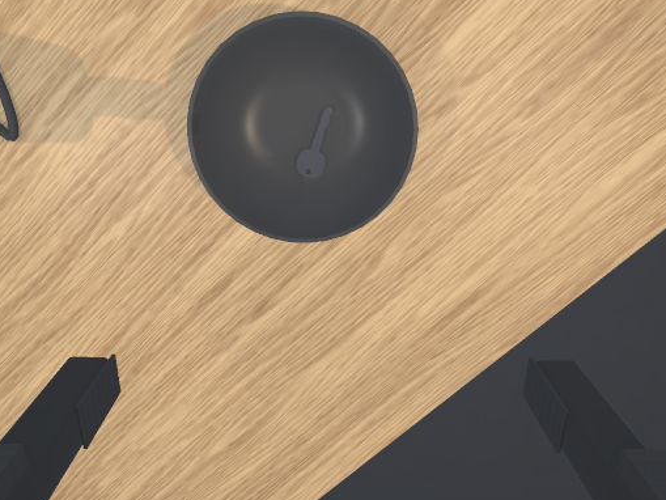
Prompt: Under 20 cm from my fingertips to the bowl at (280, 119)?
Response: nope

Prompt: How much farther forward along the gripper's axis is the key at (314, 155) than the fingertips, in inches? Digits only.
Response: 9.8

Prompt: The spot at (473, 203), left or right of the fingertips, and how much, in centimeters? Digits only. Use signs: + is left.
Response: -11.7

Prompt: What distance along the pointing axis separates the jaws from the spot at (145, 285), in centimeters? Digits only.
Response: 25.2

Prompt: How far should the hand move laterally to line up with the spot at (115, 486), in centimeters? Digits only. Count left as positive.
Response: 19.4

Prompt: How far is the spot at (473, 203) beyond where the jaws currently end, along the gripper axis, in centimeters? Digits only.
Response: 25.7

